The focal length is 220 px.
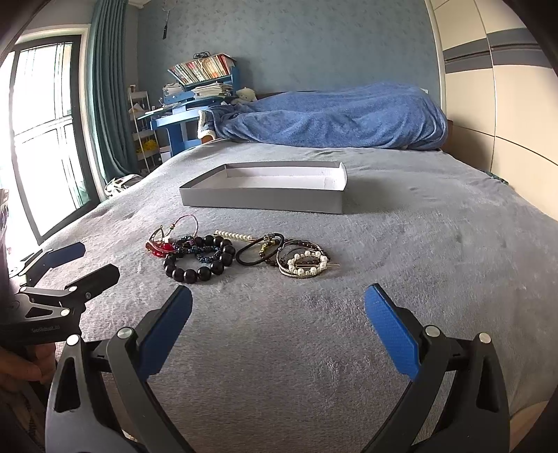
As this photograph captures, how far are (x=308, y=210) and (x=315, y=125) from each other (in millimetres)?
851

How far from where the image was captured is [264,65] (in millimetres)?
1517

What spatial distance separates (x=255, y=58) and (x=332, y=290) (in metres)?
2.086

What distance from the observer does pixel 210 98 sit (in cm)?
128.1

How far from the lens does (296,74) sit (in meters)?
1.519

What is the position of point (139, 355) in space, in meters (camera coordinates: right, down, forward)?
(-0.050, 0.046, 0.056)

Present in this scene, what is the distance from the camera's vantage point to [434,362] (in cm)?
4.6

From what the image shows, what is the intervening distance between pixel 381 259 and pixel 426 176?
441mm

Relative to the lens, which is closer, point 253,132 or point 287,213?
point 287,213

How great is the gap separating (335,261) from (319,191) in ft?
0.406

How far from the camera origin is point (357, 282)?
0.603 feet

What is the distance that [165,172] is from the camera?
656 millimetres

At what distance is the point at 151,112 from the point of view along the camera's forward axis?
52.77 inches

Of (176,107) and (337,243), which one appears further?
(176,107)

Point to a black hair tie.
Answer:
(257, 252)

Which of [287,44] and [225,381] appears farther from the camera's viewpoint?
[287,44]

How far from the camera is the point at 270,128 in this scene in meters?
1.077

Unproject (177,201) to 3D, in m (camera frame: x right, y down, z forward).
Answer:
(-0.209, -0.057, 0.419)
